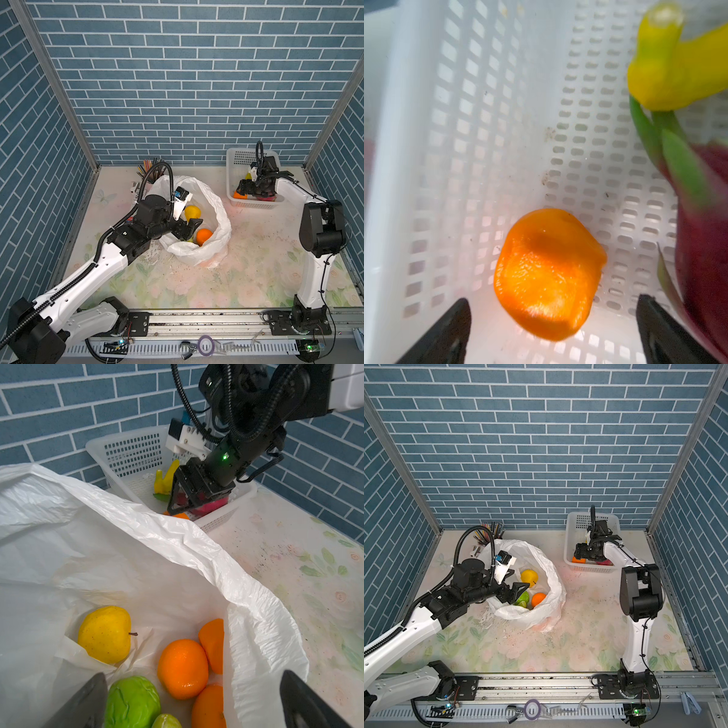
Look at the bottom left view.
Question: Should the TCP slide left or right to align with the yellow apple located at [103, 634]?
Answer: left

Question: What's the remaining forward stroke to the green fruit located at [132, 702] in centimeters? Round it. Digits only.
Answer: 9

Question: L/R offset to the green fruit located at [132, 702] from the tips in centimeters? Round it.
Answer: 7 to the left

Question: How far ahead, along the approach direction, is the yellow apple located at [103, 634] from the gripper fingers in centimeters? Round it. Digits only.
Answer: 15

